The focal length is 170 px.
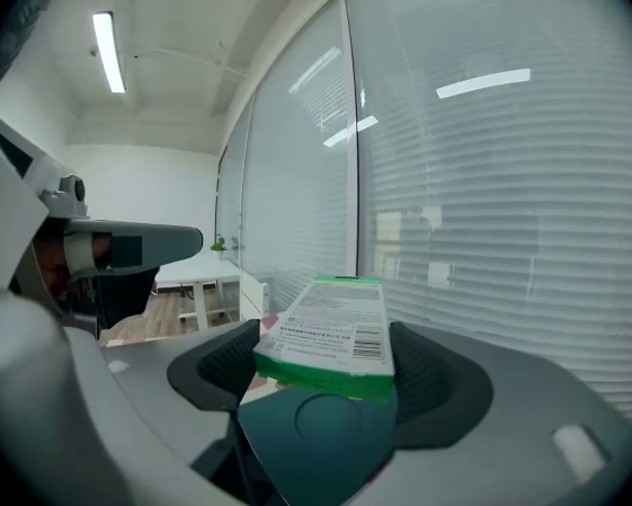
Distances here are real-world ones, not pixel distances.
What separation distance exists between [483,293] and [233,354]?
1.101 feet

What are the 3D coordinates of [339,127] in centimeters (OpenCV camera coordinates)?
(6.3, -35.8, 41.6)

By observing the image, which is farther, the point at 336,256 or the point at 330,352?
the point at 336,256

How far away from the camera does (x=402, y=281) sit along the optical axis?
1.054ft

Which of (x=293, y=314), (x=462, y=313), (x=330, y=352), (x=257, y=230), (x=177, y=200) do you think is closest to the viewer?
(x=330, y=352)

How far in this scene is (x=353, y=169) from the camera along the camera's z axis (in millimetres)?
389

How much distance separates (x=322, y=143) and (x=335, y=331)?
544 millimetres

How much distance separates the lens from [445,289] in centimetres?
25.4

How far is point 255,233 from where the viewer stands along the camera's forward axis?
0.96 m

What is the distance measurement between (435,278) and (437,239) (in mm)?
72

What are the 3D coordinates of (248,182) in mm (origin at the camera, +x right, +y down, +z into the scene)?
(-456, -467, 1053)

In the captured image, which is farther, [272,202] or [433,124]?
[272,202]

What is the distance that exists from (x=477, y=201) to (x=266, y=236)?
2.642 ft

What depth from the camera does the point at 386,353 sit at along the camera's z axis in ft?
0.26

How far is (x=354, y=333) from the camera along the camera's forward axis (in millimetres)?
95

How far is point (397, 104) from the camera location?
11.02 inches

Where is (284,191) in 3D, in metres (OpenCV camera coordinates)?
(-0.132, -0.253, 0.673)

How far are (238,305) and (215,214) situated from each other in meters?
1.87

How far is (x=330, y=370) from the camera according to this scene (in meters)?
0.07

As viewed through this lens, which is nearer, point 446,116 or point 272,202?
point 446,116

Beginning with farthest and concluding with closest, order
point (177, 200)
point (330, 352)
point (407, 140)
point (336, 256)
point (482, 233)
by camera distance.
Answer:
point (177, 200) → point (336, 256) → point (407, 140) → point (482, 233) → point (330, 352)

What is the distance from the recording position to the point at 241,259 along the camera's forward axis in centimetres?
119.8

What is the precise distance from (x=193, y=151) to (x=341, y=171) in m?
3.08
